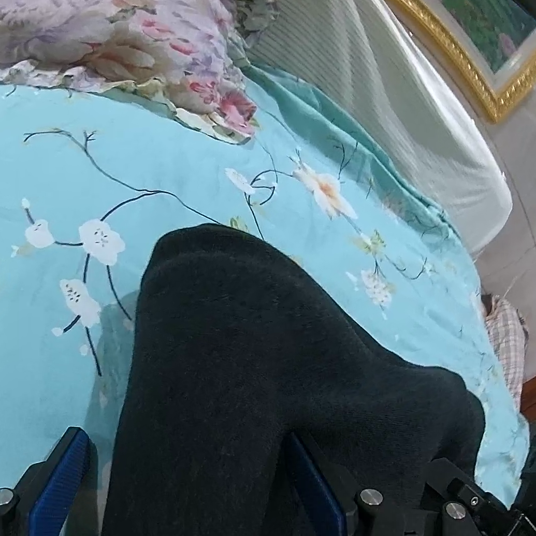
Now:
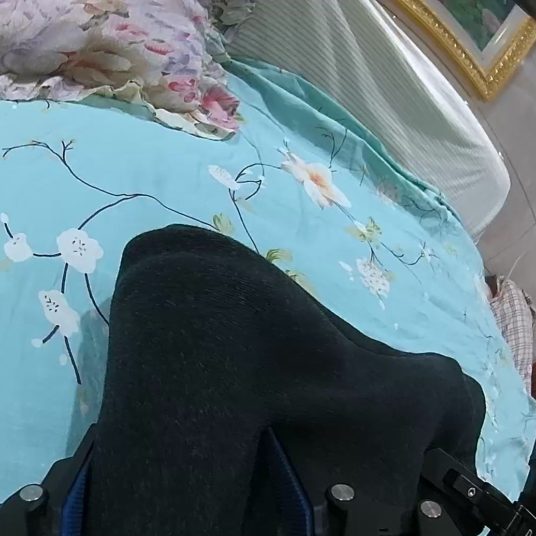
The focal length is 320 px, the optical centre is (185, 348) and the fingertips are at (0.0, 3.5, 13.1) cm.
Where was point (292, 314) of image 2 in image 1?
[321, 319]
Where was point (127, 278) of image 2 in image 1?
[158, 273]
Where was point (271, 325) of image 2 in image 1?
[302, 329]
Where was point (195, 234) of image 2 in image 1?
[230, 235]
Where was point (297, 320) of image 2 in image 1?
[325, 326]
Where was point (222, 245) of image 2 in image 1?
[257, 247]
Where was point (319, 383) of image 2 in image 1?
[341, 389]
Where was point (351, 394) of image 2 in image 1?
[370, 402]
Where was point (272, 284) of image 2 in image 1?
[303, 289]
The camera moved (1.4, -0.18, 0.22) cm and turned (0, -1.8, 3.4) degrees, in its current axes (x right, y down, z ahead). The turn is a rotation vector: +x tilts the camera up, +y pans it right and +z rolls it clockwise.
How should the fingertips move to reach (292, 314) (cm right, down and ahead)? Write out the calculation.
In image 1: (321, 319)
Lens distortion: too large to triangulate
Estimated depth ≈ 11.6 cm
Right of the camera = (x - centre x) · depth / focal length = (292 - 185) · 11.6 / 320 = 3.9 cm
Down from the camera = (y - centre y) · depth / focal length = (314 - 348) · 11.6 / 320 = -1.2 cm
Offset = (right, down, depth) - fingertips = (3.9, -1.2, 11.6) - (0.0, 3.5, 13.1) = (3.9, -4.7, -1.5) cm
Would the fingertips close on that exact spot? no
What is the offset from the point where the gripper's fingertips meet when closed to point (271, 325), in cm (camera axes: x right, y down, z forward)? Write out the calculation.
In image 1: (302, 329)
Lens distortion: small
Corrected for the turn = (302, 329) rotated by (0, 1.8, -3.4) degrees = (312, 321)
Shift in x = 312 - 271 = 41 px
Pixels from centre = 312 - 185 = 127 px
Depth = (focal length · move right - pixels from centre · move ahead) / shift = (320 · 1.4 - 127 · 0.22) / 41 = (448 - 27.94) / 41 = 420.06 / 41 = 10.2 cm
Right of the camera = (x - centre x) · depth / focal length = (271 - 185) · 10.2 / 320 = 2.7 cm
Down from the camera = (y - centre y) · depth / focal length = (325 - 348) · 10.2 / 320 = -0.7 cm
Offset = (right, down, depth) - fingertips = (2.7, -0.7, 10.2) - (0.0, 3.5, 13.1) = (2.7, -4.2, -2.9) cm
Would the fingertips close on that exact spot? no
